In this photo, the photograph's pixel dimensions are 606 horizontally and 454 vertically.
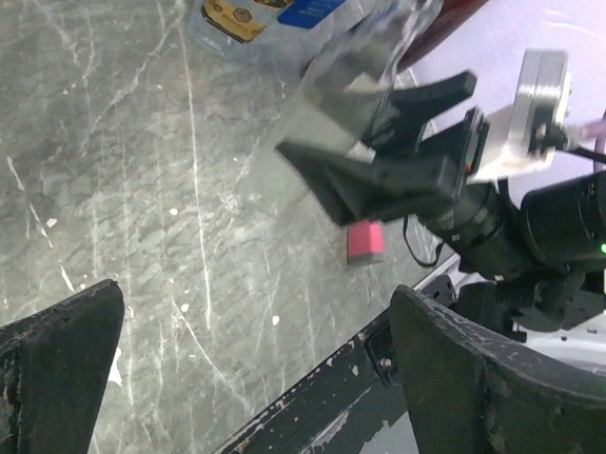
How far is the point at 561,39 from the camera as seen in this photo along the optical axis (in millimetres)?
644

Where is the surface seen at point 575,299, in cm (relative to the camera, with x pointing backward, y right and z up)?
(-36.9, 21.4, -5.8)

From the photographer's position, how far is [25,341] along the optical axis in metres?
0.088

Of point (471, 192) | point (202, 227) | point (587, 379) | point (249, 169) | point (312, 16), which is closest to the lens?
point (587, 379)

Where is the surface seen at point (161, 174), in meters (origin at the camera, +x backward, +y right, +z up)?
(-0.443, -0.140, 0.052)

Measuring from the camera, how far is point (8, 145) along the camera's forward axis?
0.362 metres

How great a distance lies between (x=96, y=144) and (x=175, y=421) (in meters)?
0.265

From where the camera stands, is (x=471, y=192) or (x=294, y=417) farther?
(x=294, y=417)

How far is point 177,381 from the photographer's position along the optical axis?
0.413 m

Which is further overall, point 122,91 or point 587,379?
point 122,91

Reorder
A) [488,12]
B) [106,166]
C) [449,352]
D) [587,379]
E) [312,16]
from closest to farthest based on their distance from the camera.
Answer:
1. [587,379]
2. [449,352]
3. [106,166]
4. [312,16]
5. [488,12]

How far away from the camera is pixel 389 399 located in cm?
56.8

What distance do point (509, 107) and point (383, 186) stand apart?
0.288ft

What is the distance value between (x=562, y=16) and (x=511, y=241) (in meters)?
0.453

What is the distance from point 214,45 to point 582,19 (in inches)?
19.00

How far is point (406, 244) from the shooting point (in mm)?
652

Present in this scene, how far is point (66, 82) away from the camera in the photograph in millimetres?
402

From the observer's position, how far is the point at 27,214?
0.361 m

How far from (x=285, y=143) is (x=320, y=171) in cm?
3.2

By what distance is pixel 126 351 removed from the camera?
0.390m

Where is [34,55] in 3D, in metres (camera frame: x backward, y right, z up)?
(-0.388, -0.239, 0.152)

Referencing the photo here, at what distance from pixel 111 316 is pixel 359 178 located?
207 mm

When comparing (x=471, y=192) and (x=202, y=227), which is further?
(x=202, y=227)
